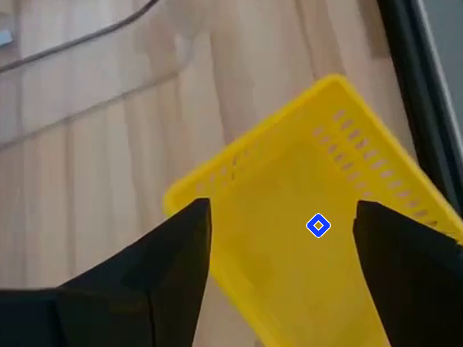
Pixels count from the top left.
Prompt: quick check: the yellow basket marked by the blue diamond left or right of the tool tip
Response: That's right.

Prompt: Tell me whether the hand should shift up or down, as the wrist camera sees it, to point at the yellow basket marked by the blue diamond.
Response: Nudge it down.

